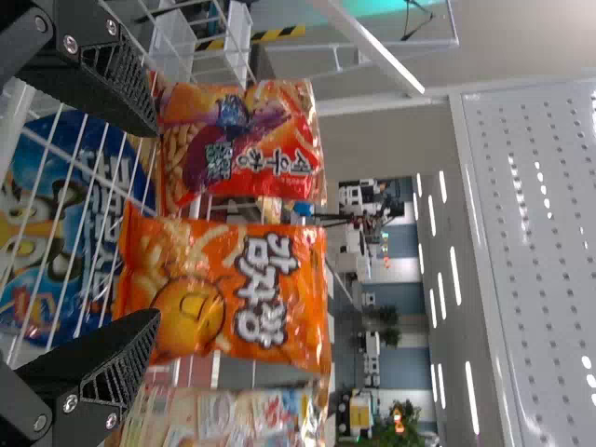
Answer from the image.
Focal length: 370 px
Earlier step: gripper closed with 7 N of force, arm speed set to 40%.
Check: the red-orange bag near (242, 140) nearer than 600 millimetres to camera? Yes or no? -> Yes.
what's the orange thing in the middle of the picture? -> It's a snack bag with Korean lettering and a smiling cartoon face on it.
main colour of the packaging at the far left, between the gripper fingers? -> Mostly blue
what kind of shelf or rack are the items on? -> A white wire rack
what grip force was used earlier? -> 7 N
